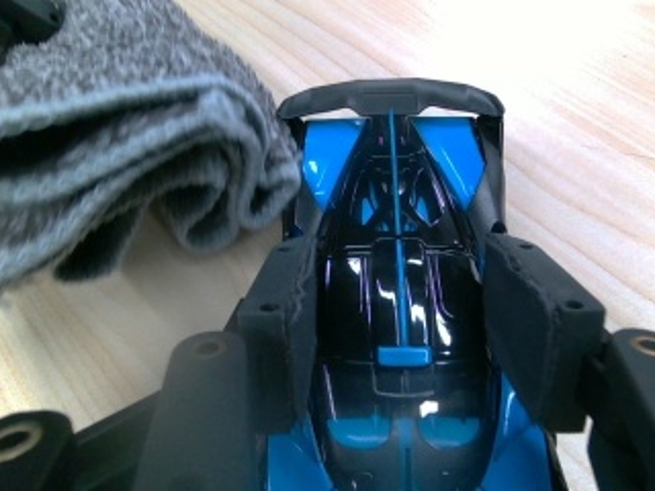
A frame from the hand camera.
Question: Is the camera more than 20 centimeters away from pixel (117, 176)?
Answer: No

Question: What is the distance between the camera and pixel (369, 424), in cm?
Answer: Depth: 8.4 centimeters.

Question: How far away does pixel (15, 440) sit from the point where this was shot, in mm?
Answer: 56 millimeters.

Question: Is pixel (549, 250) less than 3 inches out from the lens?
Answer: No

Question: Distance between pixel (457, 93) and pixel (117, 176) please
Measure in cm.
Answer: I'd say 9.2 centimeters.

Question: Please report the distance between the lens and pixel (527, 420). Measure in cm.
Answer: Approximately 8.2 centimeters.

